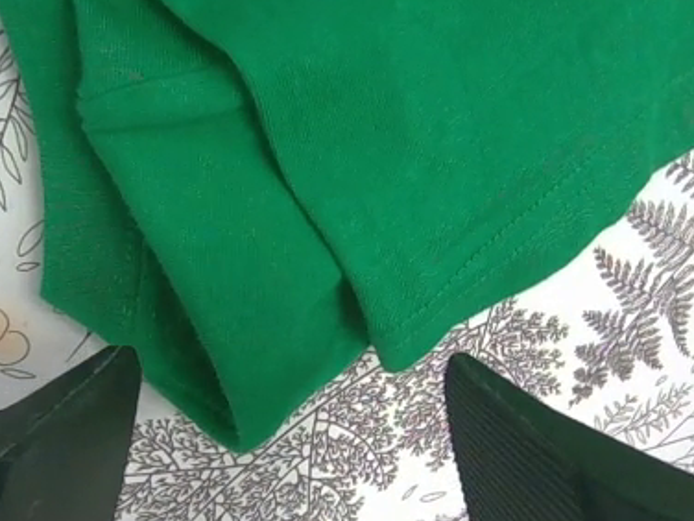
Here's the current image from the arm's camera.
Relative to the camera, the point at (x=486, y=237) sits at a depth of 0.179 m.
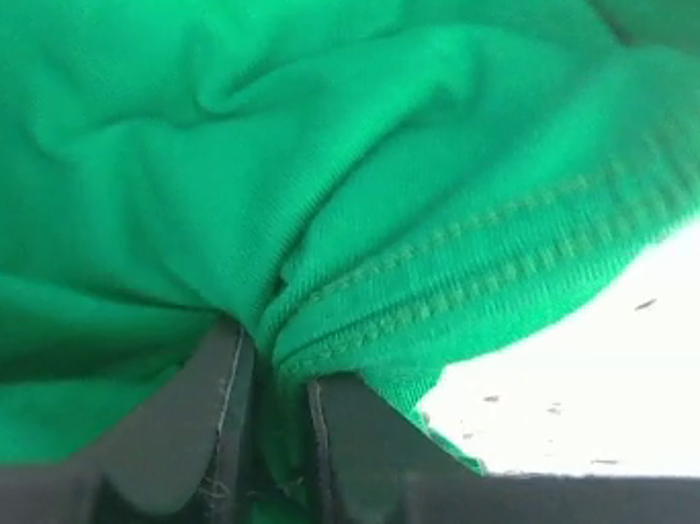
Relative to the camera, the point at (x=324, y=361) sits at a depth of 0.114 m.
